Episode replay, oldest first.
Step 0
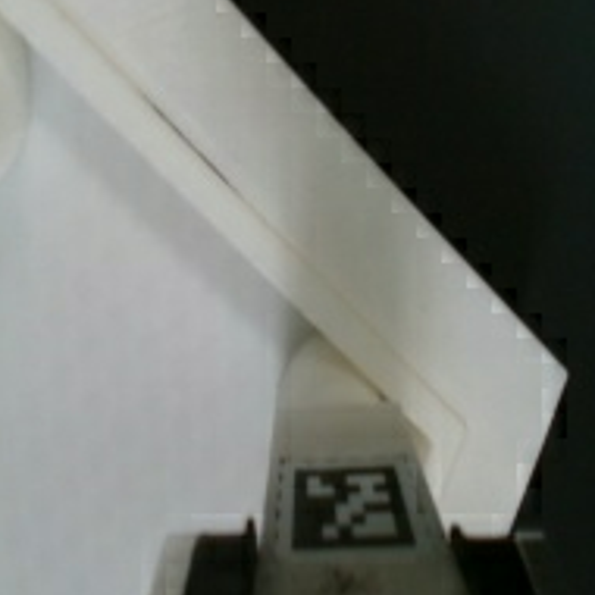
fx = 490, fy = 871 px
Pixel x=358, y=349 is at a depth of 5.0 inches.
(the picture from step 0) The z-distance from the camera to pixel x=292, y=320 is 6.0 inches.
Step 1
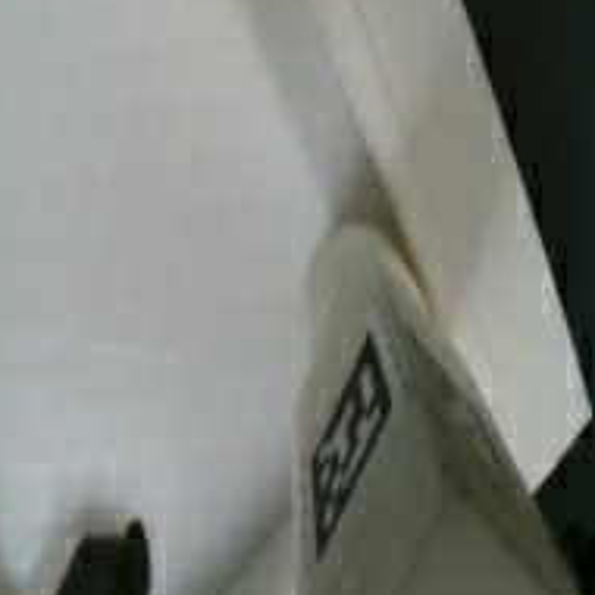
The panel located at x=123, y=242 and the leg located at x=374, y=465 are 3.8 inches apart.
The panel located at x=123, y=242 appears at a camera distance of 5.8 inches.
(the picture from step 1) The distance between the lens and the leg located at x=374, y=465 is 3.0 inches.
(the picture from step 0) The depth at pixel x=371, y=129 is 5.8 inches.
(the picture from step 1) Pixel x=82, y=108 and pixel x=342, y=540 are 4.1 inches apart.
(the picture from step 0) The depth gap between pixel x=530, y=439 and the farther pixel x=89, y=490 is 0.9 inches.
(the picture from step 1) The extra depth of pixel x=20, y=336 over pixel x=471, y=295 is 0.8 inches.
